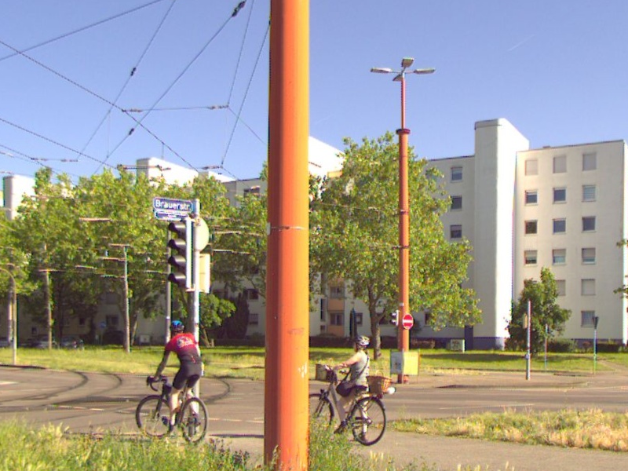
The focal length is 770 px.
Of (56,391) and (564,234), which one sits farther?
(564,234)

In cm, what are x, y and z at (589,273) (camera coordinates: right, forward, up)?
(2522, 7010, -336)

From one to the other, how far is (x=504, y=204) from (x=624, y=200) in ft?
36.6

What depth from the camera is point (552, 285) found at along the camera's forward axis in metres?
71.6

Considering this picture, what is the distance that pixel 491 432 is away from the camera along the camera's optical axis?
1227 cm

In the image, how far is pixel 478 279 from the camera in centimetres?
7079

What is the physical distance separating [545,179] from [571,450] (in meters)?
65.8

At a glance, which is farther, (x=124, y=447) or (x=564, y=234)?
(x=564, y=234)

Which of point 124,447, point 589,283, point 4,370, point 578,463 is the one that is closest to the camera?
point 124,447

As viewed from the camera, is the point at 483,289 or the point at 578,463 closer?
the point at 578,463

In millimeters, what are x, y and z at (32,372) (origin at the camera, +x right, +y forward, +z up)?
(-11837, 32335, -5563)

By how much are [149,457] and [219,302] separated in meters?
67.7

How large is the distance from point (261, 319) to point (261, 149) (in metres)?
1.61

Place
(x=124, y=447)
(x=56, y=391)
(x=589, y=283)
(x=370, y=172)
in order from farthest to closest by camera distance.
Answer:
(x=589, y=283) > (x=370, y=172) > (x=56, y=391) > (x=124, y=447)

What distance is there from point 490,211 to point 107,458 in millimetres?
66126

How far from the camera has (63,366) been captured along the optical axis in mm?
37287

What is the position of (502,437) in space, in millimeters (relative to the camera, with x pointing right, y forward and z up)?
(2960, 11750, -3030)

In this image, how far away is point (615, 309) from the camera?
225 feet

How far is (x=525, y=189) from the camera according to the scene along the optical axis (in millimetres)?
77566

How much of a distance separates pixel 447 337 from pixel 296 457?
2387 inches

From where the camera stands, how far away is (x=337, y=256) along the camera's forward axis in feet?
167

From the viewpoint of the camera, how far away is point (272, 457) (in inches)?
290

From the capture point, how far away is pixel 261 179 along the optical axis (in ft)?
25.8
